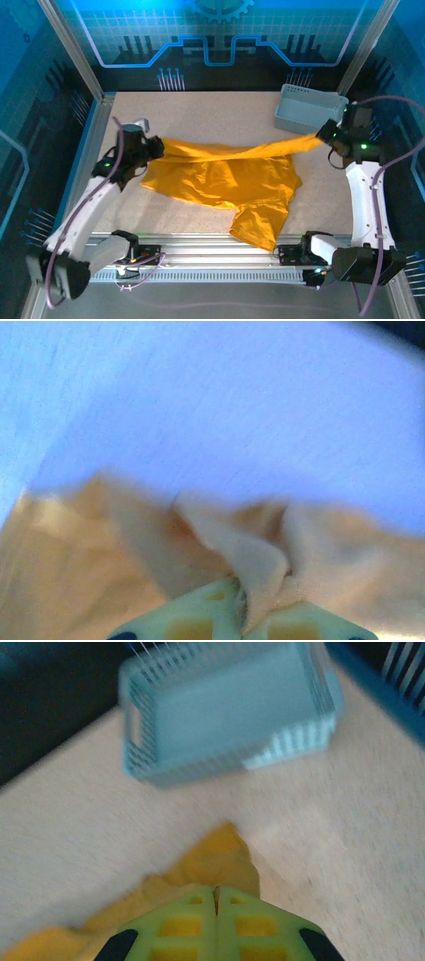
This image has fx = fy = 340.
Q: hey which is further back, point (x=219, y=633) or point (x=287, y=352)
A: point (x=287, y=352)
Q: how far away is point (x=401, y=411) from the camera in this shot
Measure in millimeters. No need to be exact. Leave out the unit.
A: 530
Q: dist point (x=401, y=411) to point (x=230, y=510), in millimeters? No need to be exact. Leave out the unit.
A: 372
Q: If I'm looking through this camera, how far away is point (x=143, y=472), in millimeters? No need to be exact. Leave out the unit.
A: 328
